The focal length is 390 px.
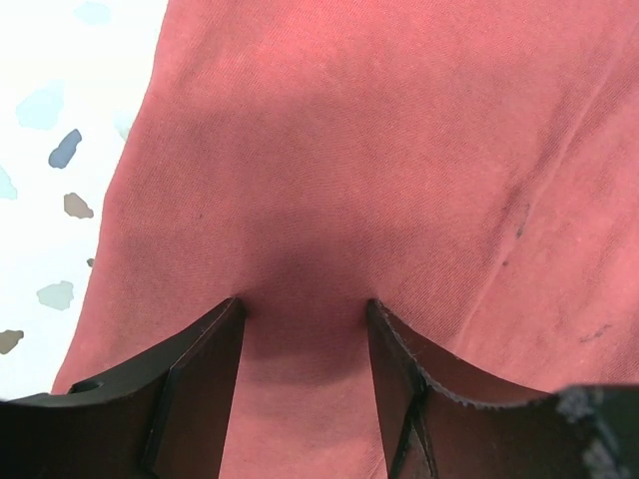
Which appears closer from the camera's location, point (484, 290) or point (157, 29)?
point (157, 29)

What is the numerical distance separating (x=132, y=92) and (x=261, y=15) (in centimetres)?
4.9

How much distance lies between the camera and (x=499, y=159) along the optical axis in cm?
13.7

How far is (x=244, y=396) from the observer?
161 mm

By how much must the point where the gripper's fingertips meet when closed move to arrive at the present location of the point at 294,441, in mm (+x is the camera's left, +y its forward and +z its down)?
(6, 20, 62)

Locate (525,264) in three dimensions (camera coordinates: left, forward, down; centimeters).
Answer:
(-7.7, 14.9, 0.9)

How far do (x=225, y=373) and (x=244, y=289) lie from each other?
0.118ft

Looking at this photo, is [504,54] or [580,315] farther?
[580,315]

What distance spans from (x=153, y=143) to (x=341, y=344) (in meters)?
0.101

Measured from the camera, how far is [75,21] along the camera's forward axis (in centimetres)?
12.0

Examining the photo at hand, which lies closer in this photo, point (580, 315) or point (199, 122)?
point (199, 122)

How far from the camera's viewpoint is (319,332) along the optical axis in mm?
153

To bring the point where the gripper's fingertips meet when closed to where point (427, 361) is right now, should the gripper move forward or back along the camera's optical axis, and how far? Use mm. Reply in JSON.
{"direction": "back", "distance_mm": 62}

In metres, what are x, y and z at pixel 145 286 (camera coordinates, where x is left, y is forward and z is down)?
(0.067, 0.144, 0.016)

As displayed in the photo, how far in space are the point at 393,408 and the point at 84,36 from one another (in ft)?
0.470

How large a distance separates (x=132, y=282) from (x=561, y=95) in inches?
6.55

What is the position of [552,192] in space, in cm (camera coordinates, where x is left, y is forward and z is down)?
(-8.3, 14.2, -1.9)

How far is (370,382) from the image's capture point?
0.161 metres

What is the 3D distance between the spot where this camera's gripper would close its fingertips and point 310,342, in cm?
1.6

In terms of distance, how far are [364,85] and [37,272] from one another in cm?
13.8

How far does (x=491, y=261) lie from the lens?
0.146 meters

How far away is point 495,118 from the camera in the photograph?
133 millimetres

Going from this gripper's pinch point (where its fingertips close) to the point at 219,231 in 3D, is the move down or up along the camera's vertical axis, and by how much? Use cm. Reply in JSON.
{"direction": "up", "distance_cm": 2.9}

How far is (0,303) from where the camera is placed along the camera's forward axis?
148 mm

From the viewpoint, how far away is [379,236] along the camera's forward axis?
142mm
